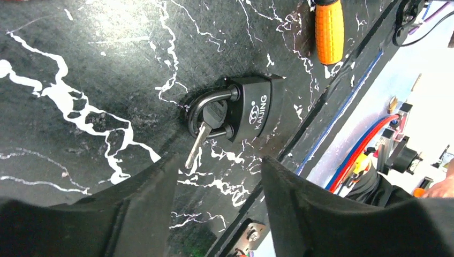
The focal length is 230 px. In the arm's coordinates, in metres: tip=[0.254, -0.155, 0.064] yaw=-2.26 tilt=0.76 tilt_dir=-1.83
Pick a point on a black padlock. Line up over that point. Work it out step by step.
Black padlock: at (251, 115)
Spot straight below the gripper: (179, 127)
Error right in the picture ≈ 0.051 m
Error up in the picture ≈ 0.004 m
Picture right, in the arm's axes = (cos(yaw), sin(yaw)) = (cos(-2.26), sin(-2.26)) = (-0.636, -0.772)
Picture up, in the arm's axes = (-sin(yaw), cos(yaw)) = (0.772, -0.636)
Move = error right × picture right + error up × picture up = 0.051 × (-0.636, -0.772) + 0.004 × (0.772, -0.636) = (-0.029, -0.042) m
Target = tip + move = (0.254, -0.155) + (-0.029, -0.042) = (0.225, -0.197) m
Distance to move = √((-0.029)² + (-0.042)²) = 0.051 m
Lined up already (within 0.02 m)? 0.051 ≥ 0.02, so no
